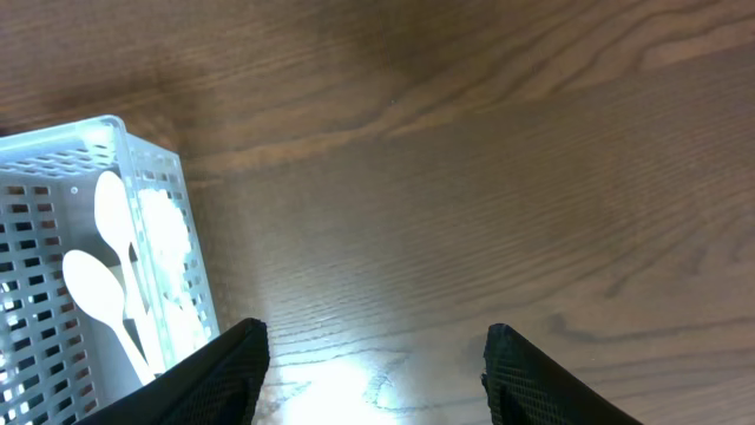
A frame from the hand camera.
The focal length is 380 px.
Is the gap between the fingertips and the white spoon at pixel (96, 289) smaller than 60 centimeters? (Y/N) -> Y
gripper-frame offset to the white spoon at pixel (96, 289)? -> left by 21.9 centimeters, down by 10.9 centimeters, forward by 17.2 centimeters
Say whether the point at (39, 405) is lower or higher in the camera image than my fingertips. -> lower
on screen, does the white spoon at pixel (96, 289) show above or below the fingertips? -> above
